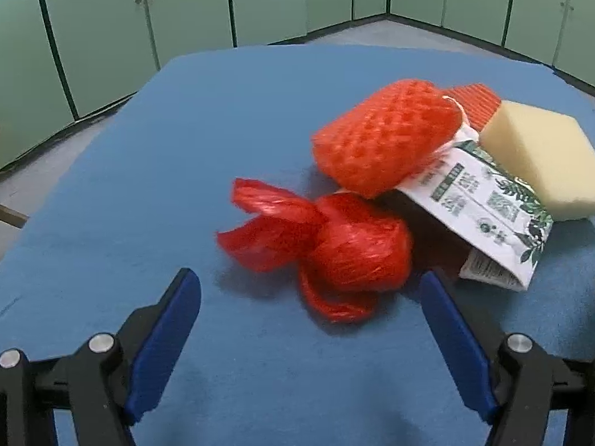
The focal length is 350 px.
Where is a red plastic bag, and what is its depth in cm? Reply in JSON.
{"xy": [348, 247], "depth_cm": 15.8}
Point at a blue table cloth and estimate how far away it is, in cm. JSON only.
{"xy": [291, 433], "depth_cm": 12.2}
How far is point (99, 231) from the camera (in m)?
0.211
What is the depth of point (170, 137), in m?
0.295
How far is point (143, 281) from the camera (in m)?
0.182
